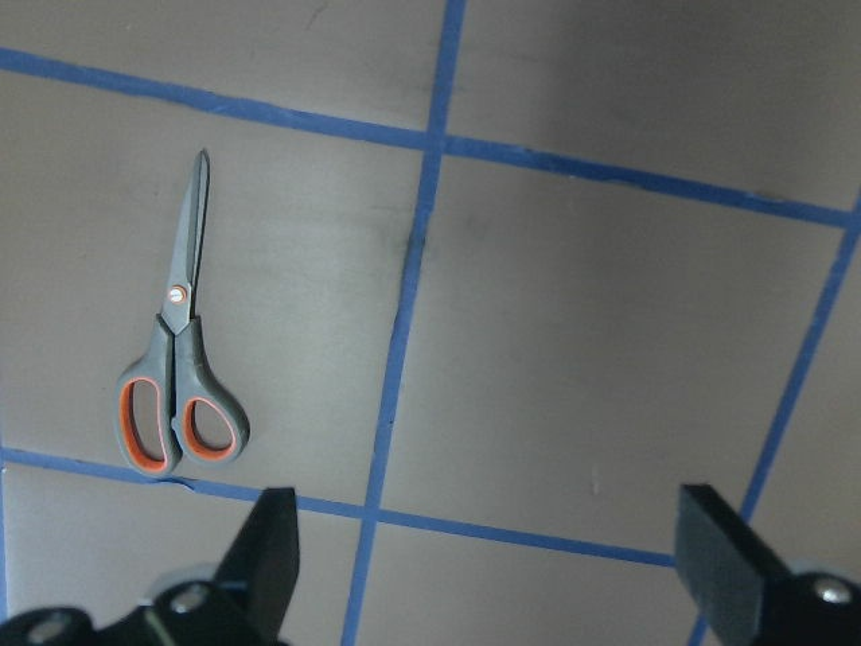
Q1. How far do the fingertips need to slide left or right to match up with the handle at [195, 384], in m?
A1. left: 0.182 m

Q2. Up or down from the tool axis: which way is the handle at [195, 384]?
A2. down

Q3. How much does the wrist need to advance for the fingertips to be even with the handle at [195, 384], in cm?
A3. 25.3 cm

